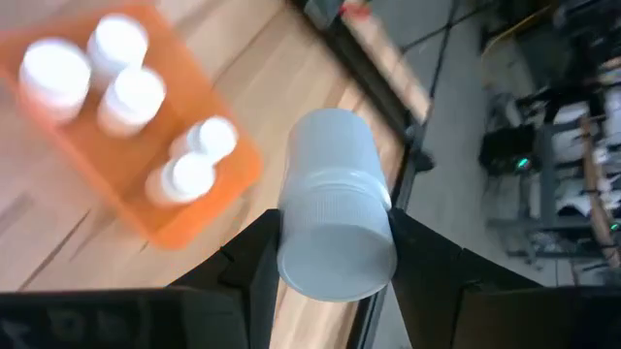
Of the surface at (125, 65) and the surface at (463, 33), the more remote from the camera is the surface at (463, 33).
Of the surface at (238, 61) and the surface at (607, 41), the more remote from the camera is the surface at (607, 41).
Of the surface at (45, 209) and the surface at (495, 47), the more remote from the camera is the surface at (495, 47).
